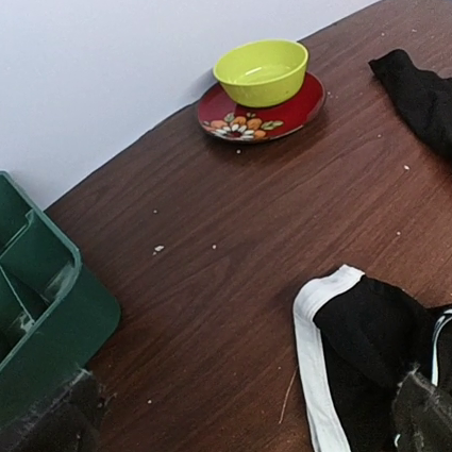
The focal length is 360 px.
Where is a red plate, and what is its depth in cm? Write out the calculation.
Pixel: (228, 120)
Opposite edges: (198, 117), (323, 103)
Apparent size = √((323 - 198)² + (117 - 103)²) = 126 px
Real size ≈ 14.9 cm
Depth = focal length · real size / apparent size = 360 · 14.9 / 126 = 42.6 cm
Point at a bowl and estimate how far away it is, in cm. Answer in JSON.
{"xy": [247, 72], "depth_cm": 43.9}
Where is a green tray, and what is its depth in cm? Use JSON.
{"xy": [3, 314], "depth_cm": 29.2}
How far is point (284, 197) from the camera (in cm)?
33.6
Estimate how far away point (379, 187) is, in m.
0.318
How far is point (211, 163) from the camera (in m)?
0.388
